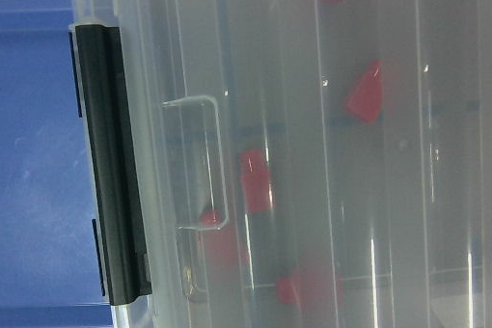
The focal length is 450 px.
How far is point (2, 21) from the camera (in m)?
0.415
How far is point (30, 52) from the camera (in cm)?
43.1
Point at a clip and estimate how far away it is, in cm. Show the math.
Location: (113, 166)
Edges: (93, 23), (128, 303)
Apparent span = √((128 - 93)² + (303 - 23)²) = 282 px
Actual span ≈ 17.2 cm
Depth = focal length · actual span / apparent span = 450 · 17.2 / 282 = 27.4 cm
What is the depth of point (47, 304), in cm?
46.9
